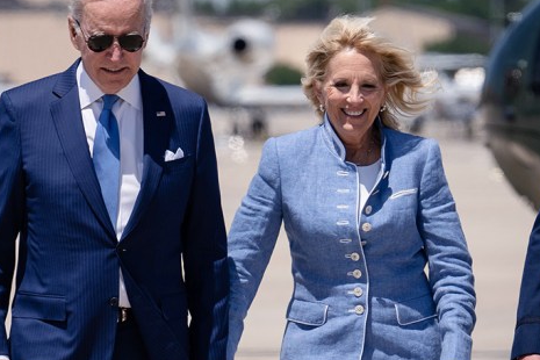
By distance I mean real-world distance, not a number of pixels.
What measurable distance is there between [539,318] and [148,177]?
3.61 ft

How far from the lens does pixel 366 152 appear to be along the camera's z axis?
7.69 m

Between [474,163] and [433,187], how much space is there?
54645mm

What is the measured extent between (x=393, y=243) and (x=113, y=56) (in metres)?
1.07

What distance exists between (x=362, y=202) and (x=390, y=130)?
35 cm

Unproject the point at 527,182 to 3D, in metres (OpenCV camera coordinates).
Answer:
(1.44, 0.02, 14.76)

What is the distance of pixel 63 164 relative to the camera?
687 centimetres

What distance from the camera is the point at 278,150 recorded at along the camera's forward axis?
7.60m

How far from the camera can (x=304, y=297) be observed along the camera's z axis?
7.51 meters

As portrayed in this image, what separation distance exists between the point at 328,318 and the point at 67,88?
101 centimetres

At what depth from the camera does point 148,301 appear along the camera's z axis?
6.89 meters

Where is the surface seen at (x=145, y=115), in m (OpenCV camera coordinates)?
(-0.33, -0.17, 7.07)

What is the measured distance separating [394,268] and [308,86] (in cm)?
66

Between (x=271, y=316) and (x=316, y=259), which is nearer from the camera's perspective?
(x=316, y=259)

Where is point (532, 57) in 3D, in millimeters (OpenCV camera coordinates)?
(1480, -691, 14866)

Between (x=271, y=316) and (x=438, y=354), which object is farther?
(x=271, y=316)

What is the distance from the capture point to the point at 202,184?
7196mm

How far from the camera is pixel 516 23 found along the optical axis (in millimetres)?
15587

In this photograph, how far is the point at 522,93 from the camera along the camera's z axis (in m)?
14.9

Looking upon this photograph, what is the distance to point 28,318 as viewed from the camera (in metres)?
6.86
